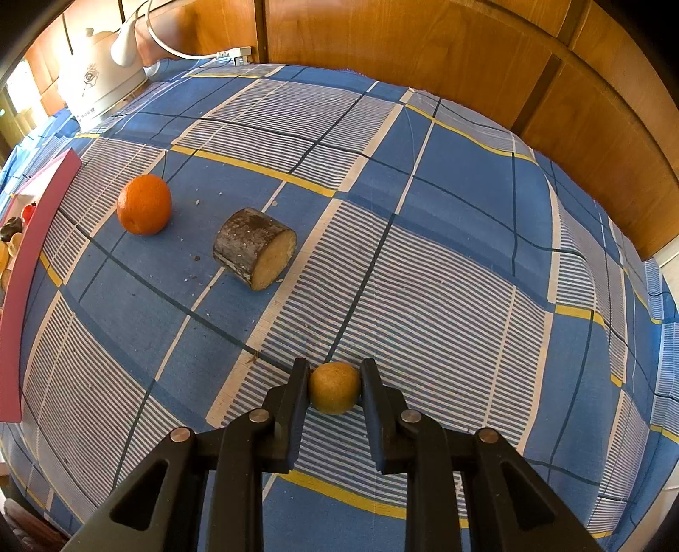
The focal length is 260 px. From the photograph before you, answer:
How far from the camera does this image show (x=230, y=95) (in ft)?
0.682

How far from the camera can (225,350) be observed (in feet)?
0.395

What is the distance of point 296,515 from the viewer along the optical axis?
0.091 metres

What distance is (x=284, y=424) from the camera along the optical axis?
0.073 m

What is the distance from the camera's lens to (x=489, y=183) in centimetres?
17.7

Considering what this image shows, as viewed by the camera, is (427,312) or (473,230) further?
(473,230)

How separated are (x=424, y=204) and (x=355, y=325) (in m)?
0.097

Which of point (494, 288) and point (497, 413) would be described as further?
point (494, 288)

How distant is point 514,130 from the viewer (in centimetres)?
22.8

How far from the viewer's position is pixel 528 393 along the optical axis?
121mm

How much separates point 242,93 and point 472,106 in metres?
0.279

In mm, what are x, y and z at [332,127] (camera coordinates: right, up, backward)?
(-2, 142, -187)

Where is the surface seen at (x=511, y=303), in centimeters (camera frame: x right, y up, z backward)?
(11.5, -0.5, -14.1)

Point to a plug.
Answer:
(234, 53)

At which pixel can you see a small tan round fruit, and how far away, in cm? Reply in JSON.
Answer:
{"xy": [334, 387], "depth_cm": 10.4}

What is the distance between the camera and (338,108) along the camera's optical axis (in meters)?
0.198

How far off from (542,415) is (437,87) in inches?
14.29
